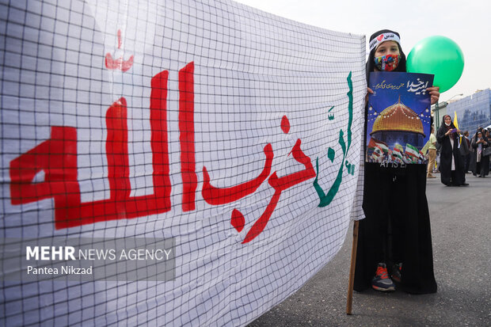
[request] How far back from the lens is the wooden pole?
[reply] About 2.18 meters
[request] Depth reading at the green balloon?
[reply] About 2.41 meters
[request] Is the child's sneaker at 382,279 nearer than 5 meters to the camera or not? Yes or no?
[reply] Yes
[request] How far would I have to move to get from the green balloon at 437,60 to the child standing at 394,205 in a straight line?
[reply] About 0.76 meters
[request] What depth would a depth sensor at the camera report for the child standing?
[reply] About 2.49 meters
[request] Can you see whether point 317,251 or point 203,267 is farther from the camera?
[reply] Point 317,251
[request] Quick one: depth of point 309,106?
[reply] About 2.04 meters
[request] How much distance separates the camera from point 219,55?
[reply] About 1.71 meters
